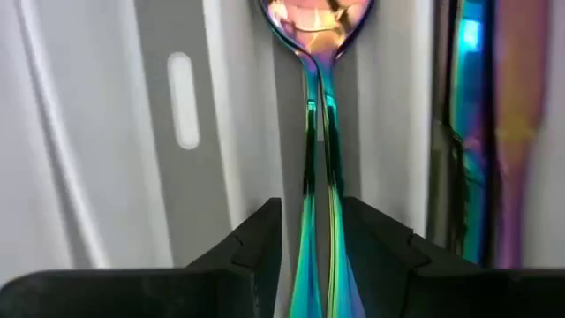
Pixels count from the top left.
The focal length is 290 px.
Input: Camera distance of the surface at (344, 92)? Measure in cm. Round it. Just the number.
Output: 10
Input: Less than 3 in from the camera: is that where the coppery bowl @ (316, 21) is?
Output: no
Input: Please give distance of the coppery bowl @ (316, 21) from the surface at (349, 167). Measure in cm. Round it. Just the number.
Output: 5
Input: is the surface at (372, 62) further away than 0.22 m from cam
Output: no
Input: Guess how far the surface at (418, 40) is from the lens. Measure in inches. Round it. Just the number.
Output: 4
